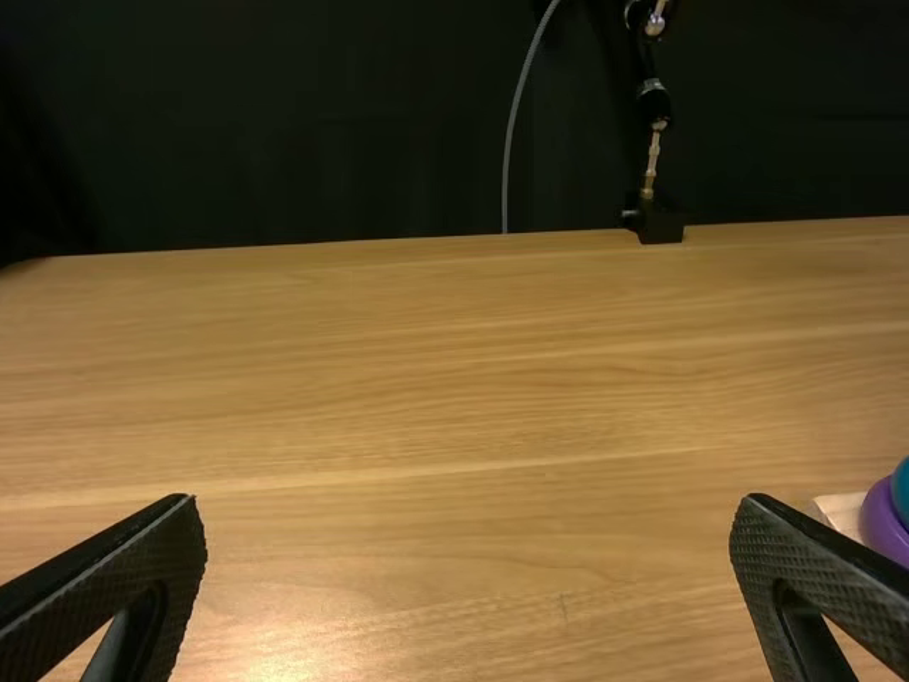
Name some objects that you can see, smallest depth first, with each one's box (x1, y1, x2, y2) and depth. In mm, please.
1. purple ring: [859, 476, 909, 567]; 233 mm
2. light wooden base: [808, 492, 866, 543]; 258 mm
3. black clamp mount: [619, 0, 685, 244]; 584 mm

